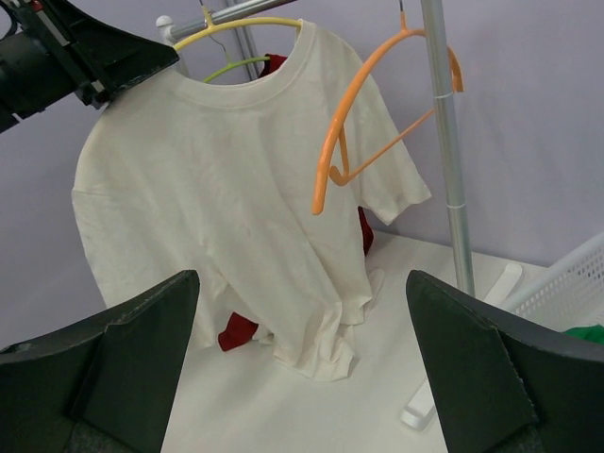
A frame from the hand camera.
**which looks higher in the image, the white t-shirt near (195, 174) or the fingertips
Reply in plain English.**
In the image, the white t-shirt near (195, 174) appears higher than the fingertips.

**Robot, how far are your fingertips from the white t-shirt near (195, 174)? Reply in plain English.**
The gap is 31.1 cm.

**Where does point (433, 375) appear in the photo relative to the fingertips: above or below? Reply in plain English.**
In the photo, point (433, 375) is below the fingertips.

